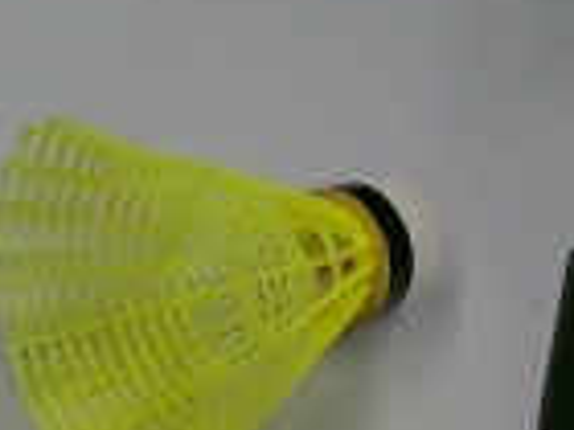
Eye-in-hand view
The surface at (366, 309) has a depth from the camera of 0.165 metres.
A string stretched from the surface at (264, 10) to the surface at (366, 309) would measure 0.104 metres.
Given the surface at (14, 407) and the surface at (223, 96), the farther one from the lens is the surface at (223, 96).
The surface at (514, 333) has a depth from the camera of 0.186 metres.
Relative to the camera, the surface at (264, 10) sits at a depth of 0.239 metres.
Looking through the camera, the surface at (354, 161) is about 0.210 metres away.
